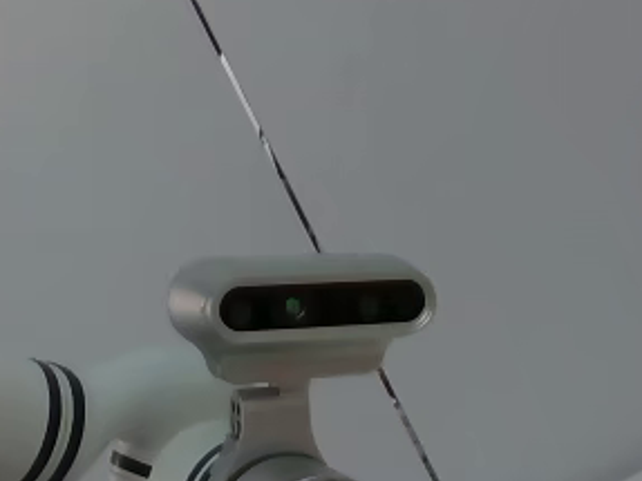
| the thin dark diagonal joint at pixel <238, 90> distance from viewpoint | 0.877 metres |
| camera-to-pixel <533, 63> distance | 0.889 metres |
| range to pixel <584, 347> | 0.903 metres |
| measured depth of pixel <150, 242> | 0.879 metres |
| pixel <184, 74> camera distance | 0.875 metres |
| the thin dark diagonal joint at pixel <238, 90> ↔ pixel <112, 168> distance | 0.095 metres |
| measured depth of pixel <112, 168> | 0.874 metres |
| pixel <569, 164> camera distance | 0.895 metres |
